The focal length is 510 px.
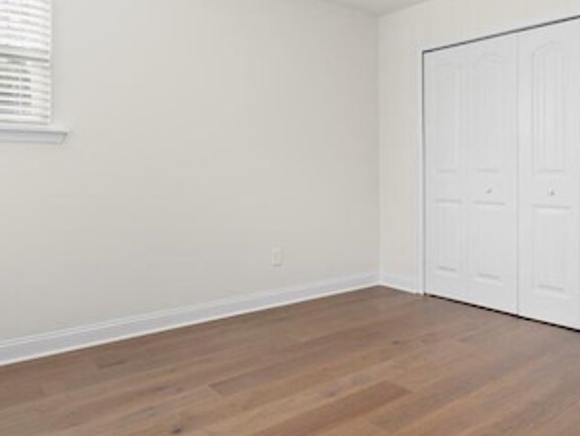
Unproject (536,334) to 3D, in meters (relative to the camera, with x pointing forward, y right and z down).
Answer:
(3.24, 1.66, 0.78)

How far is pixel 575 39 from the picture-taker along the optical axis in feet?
10.2

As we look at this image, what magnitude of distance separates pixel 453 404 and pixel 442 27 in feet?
10.2

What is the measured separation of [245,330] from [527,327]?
196 cm

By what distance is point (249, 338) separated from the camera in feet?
11.7

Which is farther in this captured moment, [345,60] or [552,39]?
[345,60]

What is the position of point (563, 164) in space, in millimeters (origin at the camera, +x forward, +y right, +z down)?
(3265, 1923, -364)

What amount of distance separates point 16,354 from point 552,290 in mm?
3399

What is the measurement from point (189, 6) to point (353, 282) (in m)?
2.68

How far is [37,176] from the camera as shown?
3.42 m

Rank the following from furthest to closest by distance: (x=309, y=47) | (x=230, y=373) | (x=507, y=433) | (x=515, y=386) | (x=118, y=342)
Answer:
(x=309, y=47) → (x=118, y=342) → (x=230, y=373) → (x=515, y=386) → (x=507, y=433)

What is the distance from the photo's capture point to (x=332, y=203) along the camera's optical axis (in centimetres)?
463

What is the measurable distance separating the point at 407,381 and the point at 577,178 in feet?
5.91

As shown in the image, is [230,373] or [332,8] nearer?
[230,373]

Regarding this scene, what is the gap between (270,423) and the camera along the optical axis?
239cm

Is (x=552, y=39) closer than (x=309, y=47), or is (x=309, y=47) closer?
(x=552, y=39)

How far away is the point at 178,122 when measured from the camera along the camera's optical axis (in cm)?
385

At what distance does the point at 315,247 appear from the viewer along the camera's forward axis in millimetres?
4556

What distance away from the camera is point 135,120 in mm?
3693

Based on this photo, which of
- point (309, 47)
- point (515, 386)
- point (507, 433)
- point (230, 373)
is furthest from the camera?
point (309, 47)

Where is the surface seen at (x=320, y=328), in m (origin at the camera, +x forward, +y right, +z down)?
(3.68, 0.26, 0.76)

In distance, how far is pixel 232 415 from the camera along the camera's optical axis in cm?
250

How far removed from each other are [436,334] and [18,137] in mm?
2812
